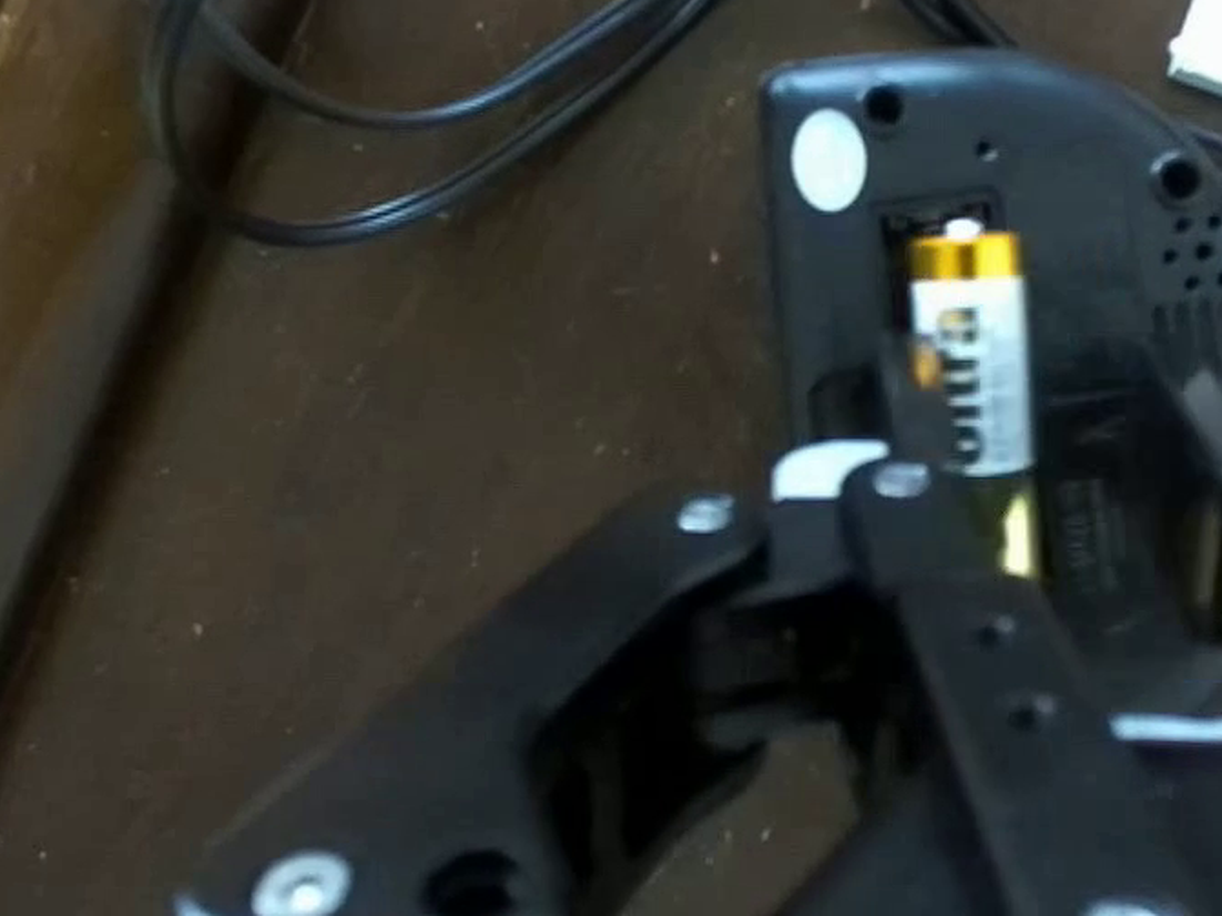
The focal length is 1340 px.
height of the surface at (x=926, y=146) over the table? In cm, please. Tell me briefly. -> It's 4.4 centimetres up.
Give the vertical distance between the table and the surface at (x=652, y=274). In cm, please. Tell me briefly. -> It's 0.0 centimetres up.
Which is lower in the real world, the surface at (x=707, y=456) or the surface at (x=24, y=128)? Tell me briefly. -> It's the surface at (x=707, y=456).
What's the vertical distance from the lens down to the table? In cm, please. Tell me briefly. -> The camera is at 21.9 centimetres.
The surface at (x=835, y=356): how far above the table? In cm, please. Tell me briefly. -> It's 4.4 centimetres up.
